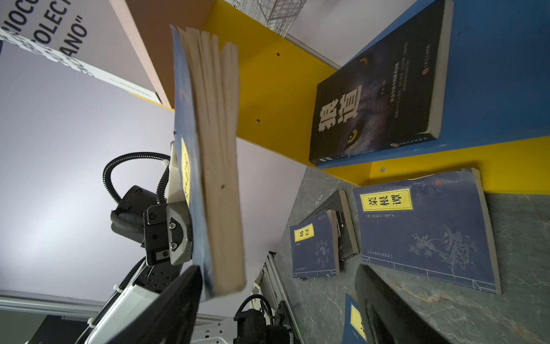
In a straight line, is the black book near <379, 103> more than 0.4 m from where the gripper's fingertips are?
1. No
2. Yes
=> 1. No
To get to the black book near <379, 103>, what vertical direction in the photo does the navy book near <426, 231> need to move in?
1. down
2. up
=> 2. up
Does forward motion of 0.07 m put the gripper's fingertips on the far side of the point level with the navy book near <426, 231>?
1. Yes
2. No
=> 2. No
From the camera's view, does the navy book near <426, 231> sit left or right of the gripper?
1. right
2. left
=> 1. right
